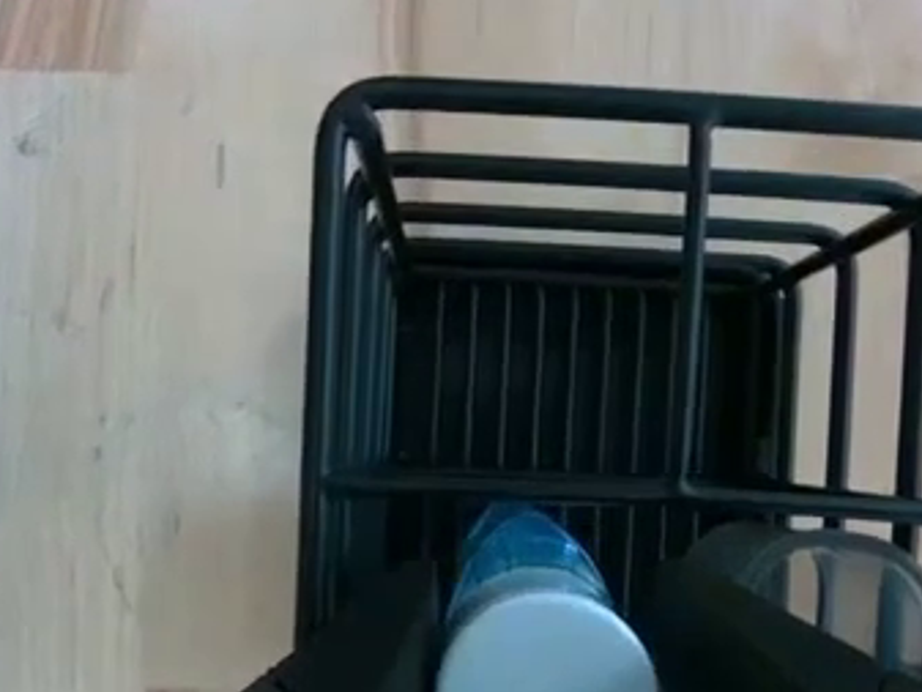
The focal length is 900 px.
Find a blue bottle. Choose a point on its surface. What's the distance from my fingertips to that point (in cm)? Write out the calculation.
Where the fingertips would meet: pixel (565, 606), depth ≈ 10.9 cm
Blue bottle: pixel (545, 687), depth ≈ 8.7 cm
Forward = object depth − fingertip depth = 8.7 − 10.9 = -2.2 cm
Right of the fingertips ≈ -0.4 cm
Down from the fingertips ≈ 0.4 cm
Distance = √(forward² + right² + down²) = √((-2.2)² + (-0.4)² + 0.4²) = 2.3 cm
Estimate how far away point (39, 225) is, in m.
0.183
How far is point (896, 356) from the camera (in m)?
0.195
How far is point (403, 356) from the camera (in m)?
0.186
